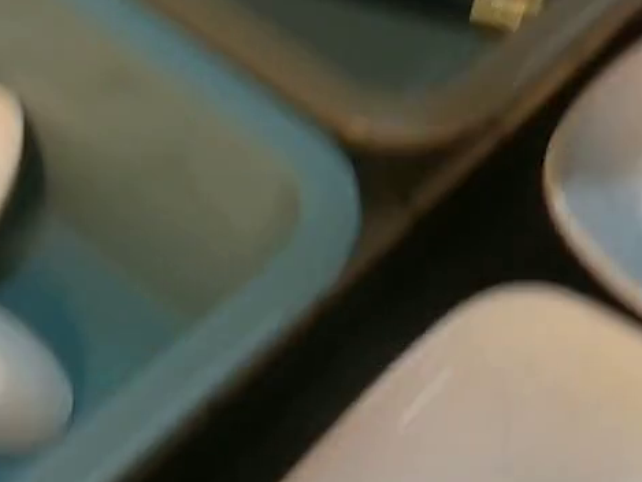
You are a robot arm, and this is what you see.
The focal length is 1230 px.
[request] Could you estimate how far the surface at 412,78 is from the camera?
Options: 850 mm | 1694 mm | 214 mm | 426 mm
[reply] 426 mm
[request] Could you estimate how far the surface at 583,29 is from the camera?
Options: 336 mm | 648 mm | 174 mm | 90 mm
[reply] 336 mm
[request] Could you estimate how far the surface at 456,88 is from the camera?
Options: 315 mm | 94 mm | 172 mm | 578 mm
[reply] 315 mm
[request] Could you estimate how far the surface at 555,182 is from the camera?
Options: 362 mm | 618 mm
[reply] 362 mm
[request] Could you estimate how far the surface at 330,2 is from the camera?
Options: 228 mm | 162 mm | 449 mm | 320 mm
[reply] 449 mm
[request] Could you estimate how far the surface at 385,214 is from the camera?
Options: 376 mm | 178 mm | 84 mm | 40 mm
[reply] 376 mm
